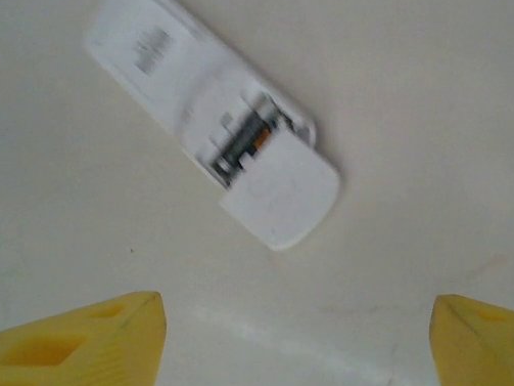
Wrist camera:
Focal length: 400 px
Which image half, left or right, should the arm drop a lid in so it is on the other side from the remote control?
right
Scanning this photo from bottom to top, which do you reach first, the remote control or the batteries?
the batteries
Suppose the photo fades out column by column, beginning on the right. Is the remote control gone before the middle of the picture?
no
